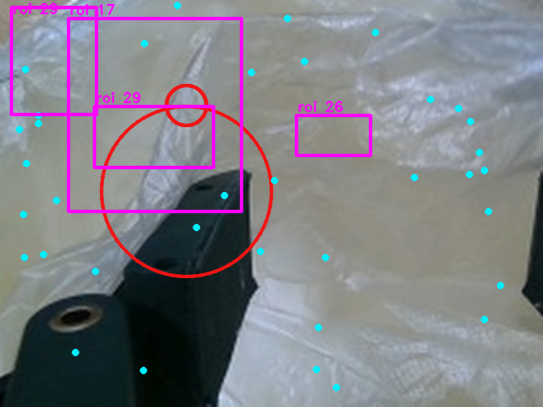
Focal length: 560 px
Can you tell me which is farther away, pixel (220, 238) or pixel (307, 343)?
Pixel (307, 343).

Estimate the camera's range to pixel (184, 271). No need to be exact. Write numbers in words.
Three inches.

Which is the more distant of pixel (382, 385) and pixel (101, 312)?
Pixel (382, 385).

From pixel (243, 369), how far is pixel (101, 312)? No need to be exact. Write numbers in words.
Six inches.

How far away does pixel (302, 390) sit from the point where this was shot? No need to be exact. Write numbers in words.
Eight inches.

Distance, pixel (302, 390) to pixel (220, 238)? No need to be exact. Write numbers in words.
Five inches.

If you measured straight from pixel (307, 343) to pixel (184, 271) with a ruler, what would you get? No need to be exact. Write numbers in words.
Six inches.

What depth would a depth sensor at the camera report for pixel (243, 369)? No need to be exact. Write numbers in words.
Eight inches.

